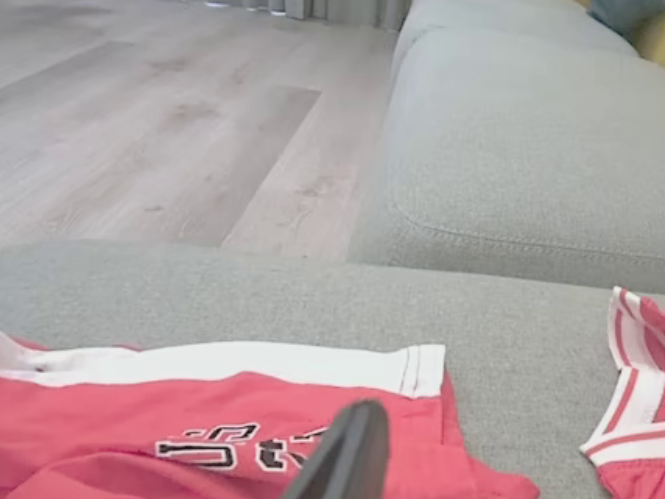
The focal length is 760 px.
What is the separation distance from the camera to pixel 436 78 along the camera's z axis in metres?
1.119

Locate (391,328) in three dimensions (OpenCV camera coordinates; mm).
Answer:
(31, 41, 407)

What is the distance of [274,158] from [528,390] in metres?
1.544

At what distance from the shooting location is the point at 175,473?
24.6 centimetres

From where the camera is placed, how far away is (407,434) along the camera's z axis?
29.3 centimetres

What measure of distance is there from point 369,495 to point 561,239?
588mm

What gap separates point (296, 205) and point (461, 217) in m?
0.952

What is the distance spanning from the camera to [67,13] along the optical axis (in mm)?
3181

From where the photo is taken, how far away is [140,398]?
320 millimetres

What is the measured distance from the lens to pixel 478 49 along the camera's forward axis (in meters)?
1.310

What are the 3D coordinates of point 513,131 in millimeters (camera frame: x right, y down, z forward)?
(195, -130, 834)

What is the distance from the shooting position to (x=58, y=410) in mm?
318

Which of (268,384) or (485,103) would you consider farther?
(485,103)

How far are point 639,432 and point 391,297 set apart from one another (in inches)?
7.32

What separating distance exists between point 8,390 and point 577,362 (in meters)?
0.249

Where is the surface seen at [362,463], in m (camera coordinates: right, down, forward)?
(0.003, 0.026, 0.093)

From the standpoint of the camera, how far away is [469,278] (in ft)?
1.645

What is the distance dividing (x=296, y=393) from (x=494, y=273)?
37.0 centimetres

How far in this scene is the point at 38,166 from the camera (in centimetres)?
169.4
